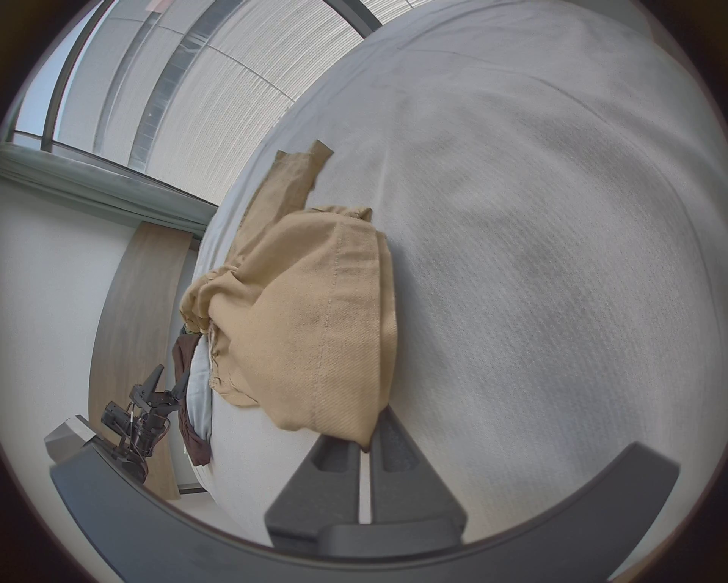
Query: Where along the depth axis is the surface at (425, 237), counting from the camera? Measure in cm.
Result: 11.4
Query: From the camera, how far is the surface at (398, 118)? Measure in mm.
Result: 153
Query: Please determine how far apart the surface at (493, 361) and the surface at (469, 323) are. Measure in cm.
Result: 2.1
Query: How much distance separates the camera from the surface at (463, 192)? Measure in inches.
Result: 4.0
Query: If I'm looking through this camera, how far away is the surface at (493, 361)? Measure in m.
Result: 0.078
